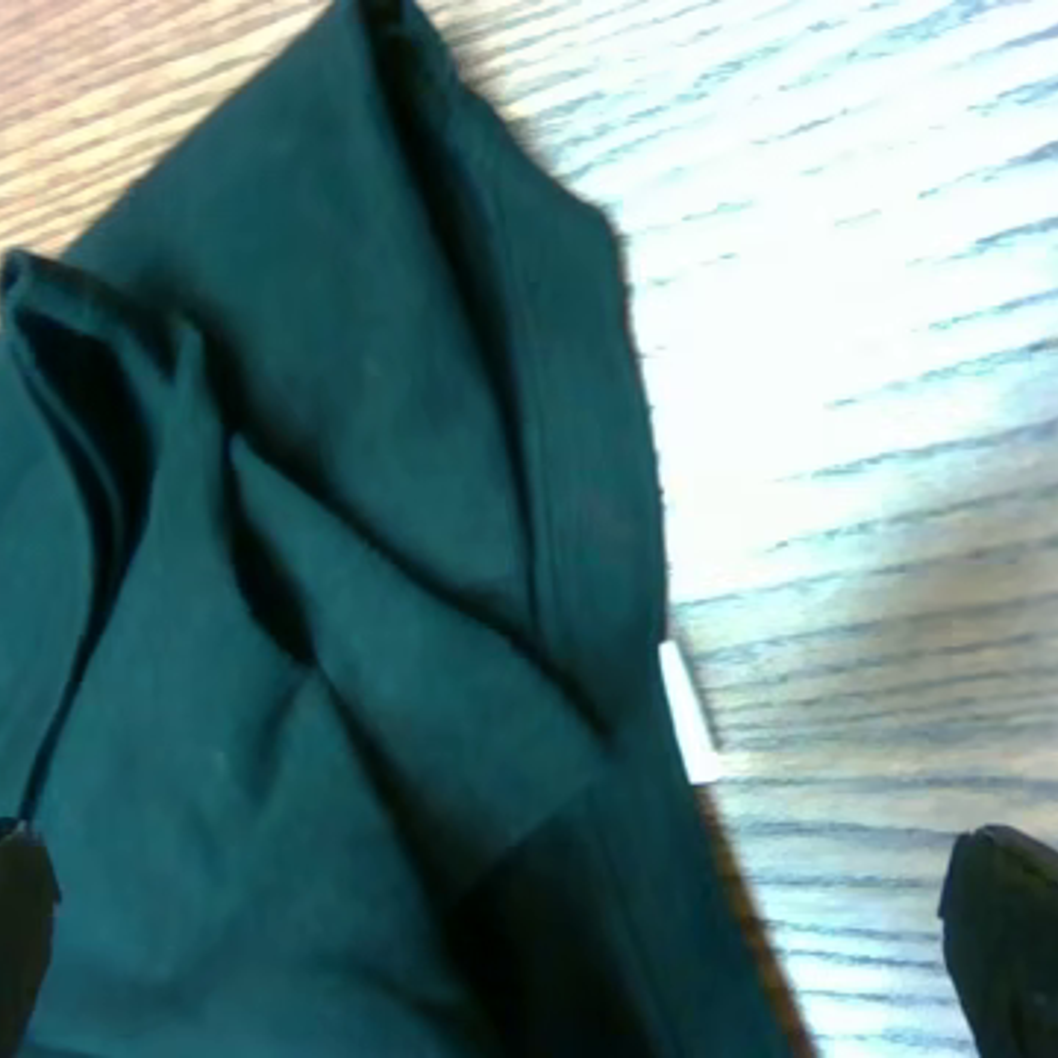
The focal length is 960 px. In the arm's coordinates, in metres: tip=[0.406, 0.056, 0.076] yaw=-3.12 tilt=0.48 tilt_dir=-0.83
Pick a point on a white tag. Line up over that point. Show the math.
White tag: at (677, 689)
Where the gripper would land: (648, 686)
Offset right in the picture ≈ 0.005 m
Offset up in the picture ≈ 0.000 m
Picture right, in the arm's axes = (cos(yaw), sin(yaw)) = (cos(-3.12), sin(-3.12)) = (-1.000, -0.022)
Picture up, in the arm's axes = (-sin(yaw), cos(yaw)) = (0.022, -1.000)
Move = offset right · picture right + offset up · picture up = 0.005 · (-1.000, -0.022) + 0.000 · (0.022, -1.000) = (-0.005, 0.000) m
Goal = tip + move = (0.406, 0.056) + (-0.005, 0.000) = (0.401, 0.056) m
Length of the move = √((-0.005)² + 0.000²) = 0.005 m
Lined up to begin with (within 0.02 m)? 0.005 < 0.02, so yes
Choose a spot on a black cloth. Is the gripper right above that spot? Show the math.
Black cloth: at (221, 501)
Where the gripper would land: (648, 686)
Offset right in the picture ≈ -0.085 m
Offset up in the picture ≈ 0.033 m
Picture right, in the arm's axes = (cos(yaw), sin(yaw)) = (cos(-3.12), sin(-3.12)) = (-1.000, -0.022)
Picture up, in the arm's axes = (-sin(yaw), cos(yaw)) = (0.022, -1.000)
Move = offset right · picture right + offset up · picture up = -0.085 · (-1.000, -0.022) + 0.033 · (0.022, -1.000) = (0.086, -0.031) m
Goal = tip + move = (0.406, 0.056) + (0.086, -0.031) = (0.492, 0.025) m
Length of the move = √(0.086² + (-0.031)²) = 0.091 m
Lined up (within 0.02 m)? 0.091 ≥ 0.02, so no
